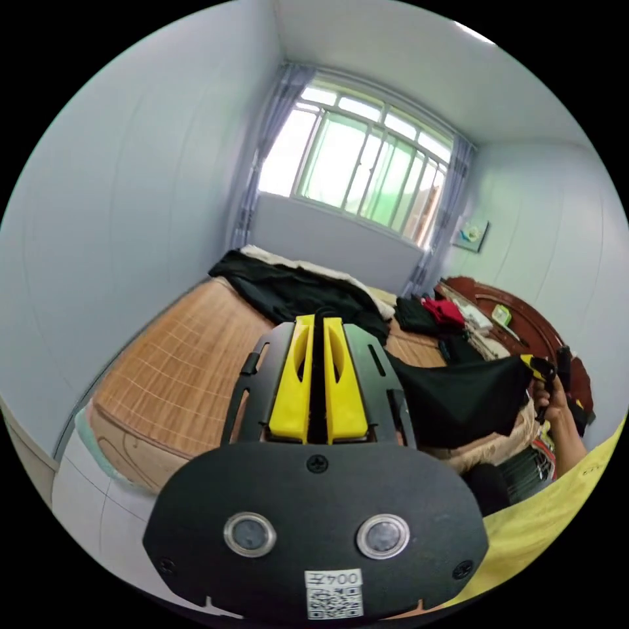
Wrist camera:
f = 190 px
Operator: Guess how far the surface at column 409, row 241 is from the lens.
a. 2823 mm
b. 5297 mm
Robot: a
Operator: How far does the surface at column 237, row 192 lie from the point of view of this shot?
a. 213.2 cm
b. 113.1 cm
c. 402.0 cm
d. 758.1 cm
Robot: a
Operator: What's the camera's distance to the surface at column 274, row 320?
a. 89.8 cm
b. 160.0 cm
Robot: a
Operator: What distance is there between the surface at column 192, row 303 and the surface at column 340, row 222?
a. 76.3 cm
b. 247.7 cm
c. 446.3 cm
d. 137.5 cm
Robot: b
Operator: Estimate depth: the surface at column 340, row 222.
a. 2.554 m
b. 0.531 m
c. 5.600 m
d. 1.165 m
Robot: a
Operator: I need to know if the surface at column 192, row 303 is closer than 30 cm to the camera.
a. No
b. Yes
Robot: a
